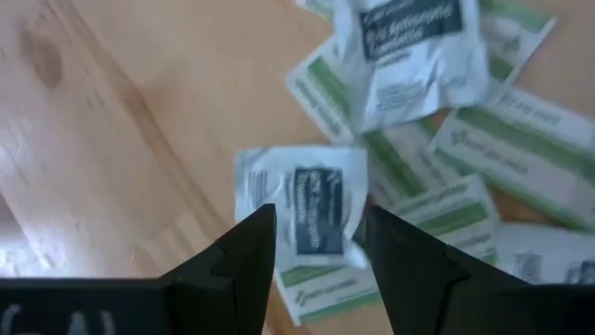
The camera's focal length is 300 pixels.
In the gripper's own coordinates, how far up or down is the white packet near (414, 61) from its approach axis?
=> 2.2 inches up
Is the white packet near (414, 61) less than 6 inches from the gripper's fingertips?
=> yep
